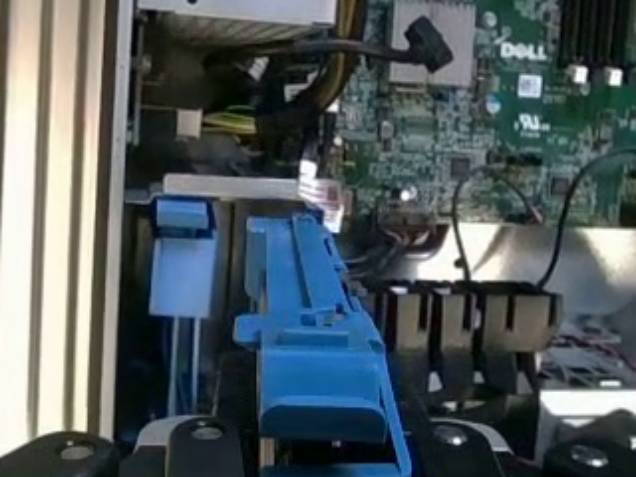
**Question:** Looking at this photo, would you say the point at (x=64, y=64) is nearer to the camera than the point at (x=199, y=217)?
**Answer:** No.

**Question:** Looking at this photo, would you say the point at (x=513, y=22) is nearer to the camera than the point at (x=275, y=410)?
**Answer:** No.

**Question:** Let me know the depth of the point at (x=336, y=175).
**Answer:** Looks like 412 millimeters.

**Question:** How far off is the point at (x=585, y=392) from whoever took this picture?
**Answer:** Approximately 369 millimeters.

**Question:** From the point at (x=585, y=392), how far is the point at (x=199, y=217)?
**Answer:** 210 millimeters

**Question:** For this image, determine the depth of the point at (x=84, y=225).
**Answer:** Depth: 404 millimeters.

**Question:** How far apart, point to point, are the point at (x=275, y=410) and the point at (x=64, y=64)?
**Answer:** I'd say 321 millimeters.

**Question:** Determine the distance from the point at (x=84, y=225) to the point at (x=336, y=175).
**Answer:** roughly 135 millimeters

